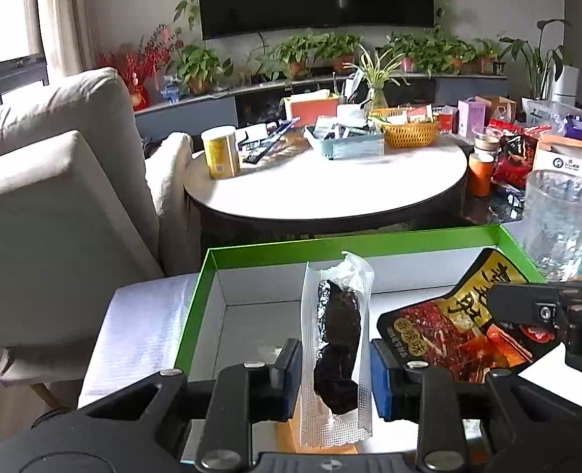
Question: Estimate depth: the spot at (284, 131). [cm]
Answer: That's 104.8cm.

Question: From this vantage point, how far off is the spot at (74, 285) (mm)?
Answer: The spot at (74, 285) sits about 591mm away.

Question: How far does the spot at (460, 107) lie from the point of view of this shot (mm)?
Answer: That's 2320mm.

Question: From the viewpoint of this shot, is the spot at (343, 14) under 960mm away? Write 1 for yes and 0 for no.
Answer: 0

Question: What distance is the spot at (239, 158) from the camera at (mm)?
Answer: Around 994mm.

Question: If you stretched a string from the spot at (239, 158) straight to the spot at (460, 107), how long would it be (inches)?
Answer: ~77.2in

